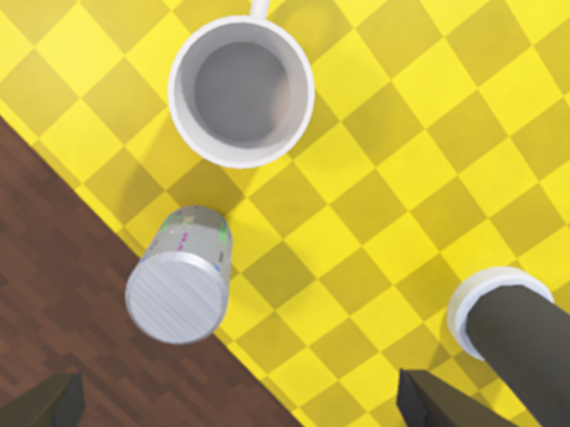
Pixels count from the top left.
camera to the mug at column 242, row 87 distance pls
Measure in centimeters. 35.6
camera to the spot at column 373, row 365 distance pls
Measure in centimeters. 44.2
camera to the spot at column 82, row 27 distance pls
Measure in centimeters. 33.6
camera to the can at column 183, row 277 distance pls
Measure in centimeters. 27.0
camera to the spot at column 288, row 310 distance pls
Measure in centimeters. 41.8
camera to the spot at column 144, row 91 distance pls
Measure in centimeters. 35.3
